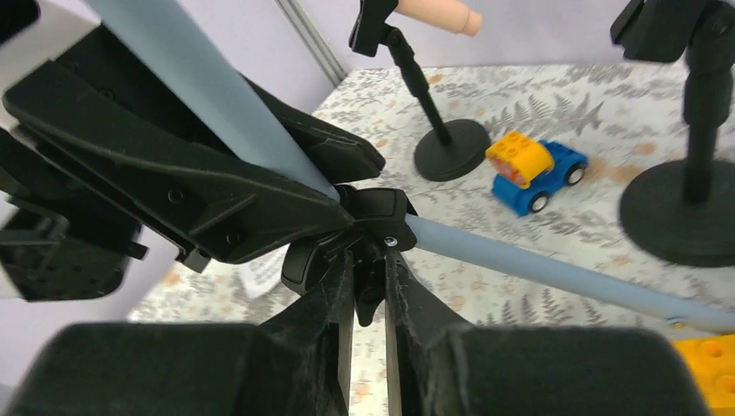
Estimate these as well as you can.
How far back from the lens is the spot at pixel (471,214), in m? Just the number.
0.446
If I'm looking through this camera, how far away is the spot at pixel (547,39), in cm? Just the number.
52.3
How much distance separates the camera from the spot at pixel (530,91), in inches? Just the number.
20.8
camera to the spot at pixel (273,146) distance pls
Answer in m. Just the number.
0.127
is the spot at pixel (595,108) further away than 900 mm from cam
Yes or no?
no
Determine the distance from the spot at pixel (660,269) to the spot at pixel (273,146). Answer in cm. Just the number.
33.9
